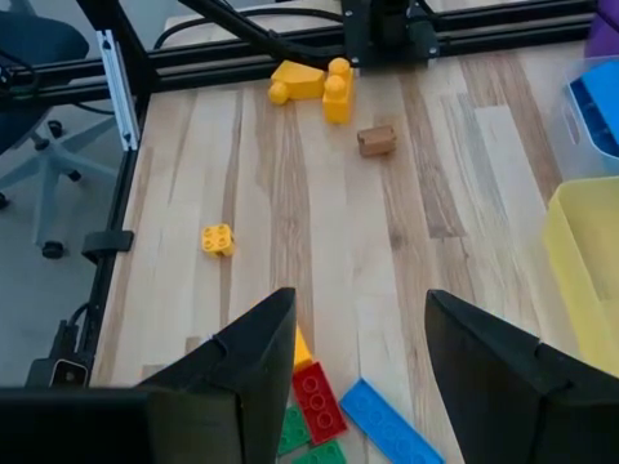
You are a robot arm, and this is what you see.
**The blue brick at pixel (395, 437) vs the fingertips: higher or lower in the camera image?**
lower

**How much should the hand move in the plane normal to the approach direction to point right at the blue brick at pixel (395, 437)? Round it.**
5 centimetres to the right, then 23 centimetres down

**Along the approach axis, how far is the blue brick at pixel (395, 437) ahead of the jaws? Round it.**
18 centimetres

